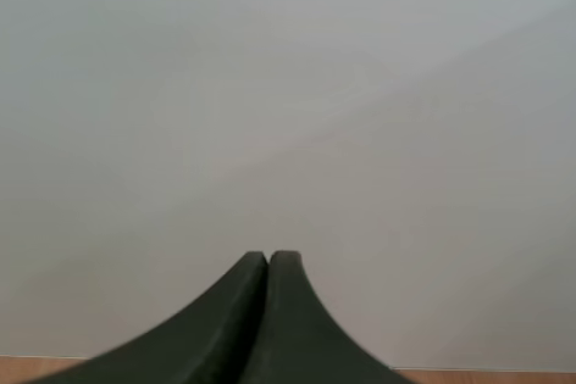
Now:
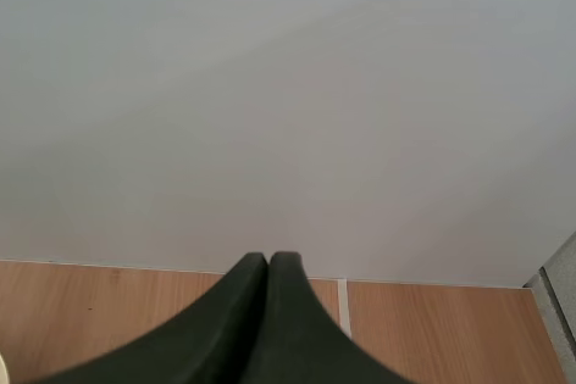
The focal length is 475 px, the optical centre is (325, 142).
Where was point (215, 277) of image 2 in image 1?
hidden
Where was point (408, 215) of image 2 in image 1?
[451, 298]
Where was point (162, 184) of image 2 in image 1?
[206, 277]
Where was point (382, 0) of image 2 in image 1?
[409, 96]
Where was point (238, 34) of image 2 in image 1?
[276, 134]
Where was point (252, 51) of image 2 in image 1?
[289, 149]
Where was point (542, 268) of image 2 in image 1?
out of view
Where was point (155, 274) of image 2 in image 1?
hidden
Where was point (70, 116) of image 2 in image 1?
[120, 216]
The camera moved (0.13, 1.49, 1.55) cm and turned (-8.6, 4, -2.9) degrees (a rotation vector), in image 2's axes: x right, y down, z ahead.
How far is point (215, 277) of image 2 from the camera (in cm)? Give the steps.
In image 1: hidden, so can't triangulate
Depth by eye ~ 57.6 cm
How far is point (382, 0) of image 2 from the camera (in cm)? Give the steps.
In image 1: (409, 96)
Lens distortion: small
Corrected for the turn = (409, 96) rotated by (8.6, -4, 2.9) degrees = (381, 27)
Disparity in y = 27 - 0 = 27 px
Pixels from centre = 27 - 142 = -115 px
Depth = (focal length * move down - pixels from centre * move ahead) / disparity = (475 * 1.49 - (-115) * 1.55) / 27 = (707.75 - (-178.25)) / 27 = 886 / 27 = 32.8 cm
